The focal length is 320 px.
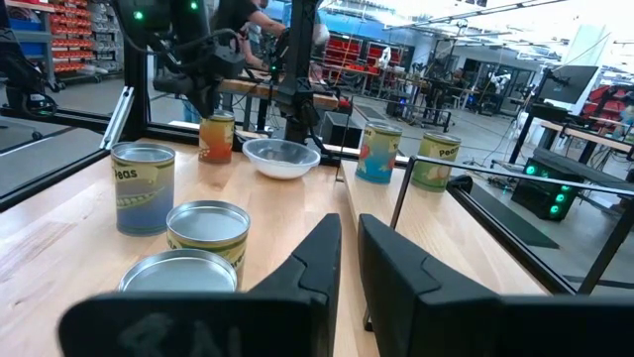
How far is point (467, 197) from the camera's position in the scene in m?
0.67

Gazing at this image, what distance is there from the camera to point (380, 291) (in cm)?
8.1

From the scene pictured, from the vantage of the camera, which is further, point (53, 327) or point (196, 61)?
point (196, 61)

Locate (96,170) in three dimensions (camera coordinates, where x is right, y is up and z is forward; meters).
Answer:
(-0.372, 0.014, 0.535)

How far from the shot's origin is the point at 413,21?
13.745 feet

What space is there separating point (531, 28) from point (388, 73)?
1788mm

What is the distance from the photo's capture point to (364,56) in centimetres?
423.6

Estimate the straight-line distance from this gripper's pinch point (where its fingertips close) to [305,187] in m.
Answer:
0.51

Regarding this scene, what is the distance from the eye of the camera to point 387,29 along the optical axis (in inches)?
165.37

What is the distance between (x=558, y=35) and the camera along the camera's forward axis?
3825 millimetres

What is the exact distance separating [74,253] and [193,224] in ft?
0.61

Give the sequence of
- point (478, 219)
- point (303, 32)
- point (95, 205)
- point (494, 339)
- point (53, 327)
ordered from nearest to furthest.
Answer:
1. point (494, 339)
2. point (53, 327)
3. point (95, 205)
4. point (478, 219)
5. point (303, 32)

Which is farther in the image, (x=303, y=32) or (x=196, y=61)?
(x=303, y=32)

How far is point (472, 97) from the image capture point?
4332mm

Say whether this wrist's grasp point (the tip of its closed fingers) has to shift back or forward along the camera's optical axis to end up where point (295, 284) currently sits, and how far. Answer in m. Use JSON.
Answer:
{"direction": "back", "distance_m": 0.049}

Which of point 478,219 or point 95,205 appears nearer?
point 95,205

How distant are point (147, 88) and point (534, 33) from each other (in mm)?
4723

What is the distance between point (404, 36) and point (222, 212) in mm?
4563

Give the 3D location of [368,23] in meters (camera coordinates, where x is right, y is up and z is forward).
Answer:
(0.663, 2.032, 4.180)

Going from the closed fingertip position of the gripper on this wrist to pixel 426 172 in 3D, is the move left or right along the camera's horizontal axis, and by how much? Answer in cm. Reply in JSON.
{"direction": "right", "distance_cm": 19.3}

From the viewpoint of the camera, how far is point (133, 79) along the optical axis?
67.7 cm

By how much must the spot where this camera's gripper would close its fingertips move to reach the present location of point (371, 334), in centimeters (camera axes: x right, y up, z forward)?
(4.2, -13.3, 20.0)

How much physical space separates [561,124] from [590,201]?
41.68 inches

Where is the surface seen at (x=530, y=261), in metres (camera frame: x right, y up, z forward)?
(0.318, -0.123, 0.474)

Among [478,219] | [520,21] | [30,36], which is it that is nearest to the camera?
[478,219]

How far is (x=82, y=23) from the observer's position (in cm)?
364.3

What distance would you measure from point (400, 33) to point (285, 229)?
4.41 metres
